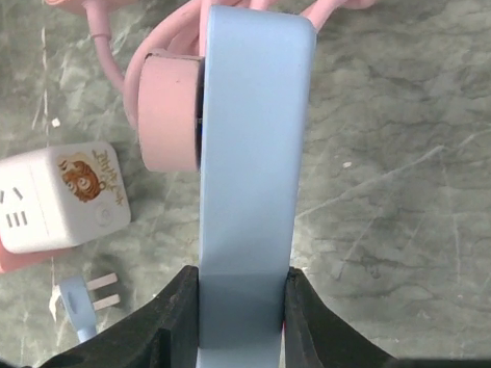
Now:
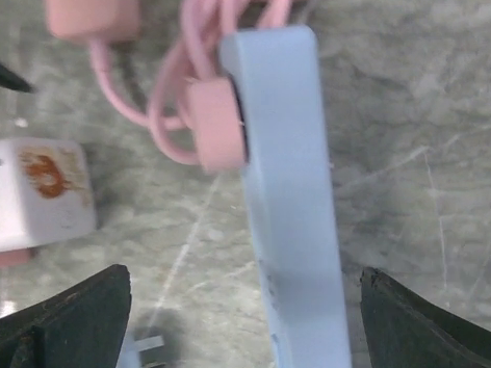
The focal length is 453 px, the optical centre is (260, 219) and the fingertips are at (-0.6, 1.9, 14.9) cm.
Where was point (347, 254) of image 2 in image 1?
[364, 248]
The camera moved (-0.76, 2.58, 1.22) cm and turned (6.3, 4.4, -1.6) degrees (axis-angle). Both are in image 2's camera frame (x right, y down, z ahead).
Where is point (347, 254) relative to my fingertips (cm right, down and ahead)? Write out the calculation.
In image 1: (364, 248)
Lens distortion: small
Corrected for the turn = (364, 248) rotated by (-6.3, -4.4, 1.6) degrees = (328, 300)
Disparity in y = 300 - 254 = 46 px
Pixels from centre = 300 - 219 = 81 px
Depth = (focal length · move down - pixels from centre · move ahead) / disparity = (453 · 2.58 - 81 · 1.22) / 46 = (1168.74 - 98.82) / 46 = 1069.92 / 46 = 23.3 cm
Right of the camera = (x - centre x) · depth / focal length = (347 - 260) · 23.3 / 453 = 4.5 cm
Down from the camera = (y - centre y) · depth / focal length = (254 - 219) · 23.3 / 453 = 1.8 cm
From the fingertips = (right, down, depth) - fingertips = (4.5, 1.8, 23.3) - (-0.6, 1.9, 14.9) = (5.1, -0.1, 8.4) cm
Between the fingers? no
